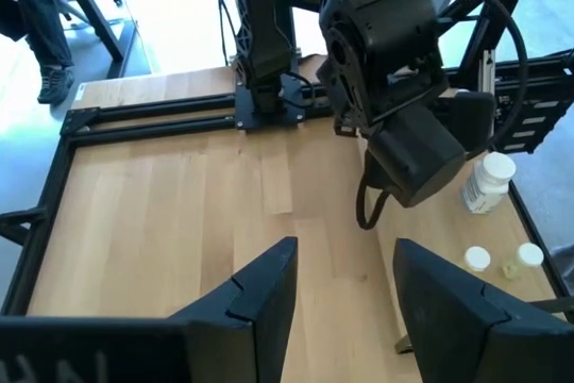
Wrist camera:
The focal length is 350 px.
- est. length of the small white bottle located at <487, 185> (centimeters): 8.6
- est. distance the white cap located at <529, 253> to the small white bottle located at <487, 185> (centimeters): 9.2
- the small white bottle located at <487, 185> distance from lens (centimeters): 42.7
